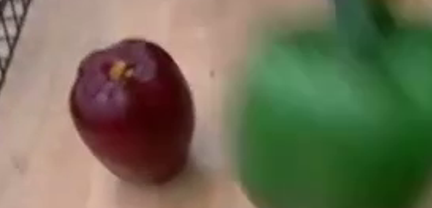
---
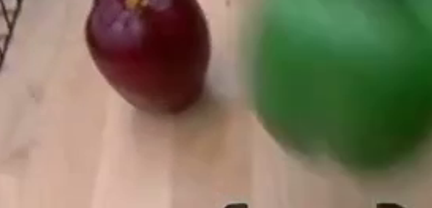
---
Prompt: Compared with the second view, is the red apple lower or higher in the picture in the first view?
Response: lower

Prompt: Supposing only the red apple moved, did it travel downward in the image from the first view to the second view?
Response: no

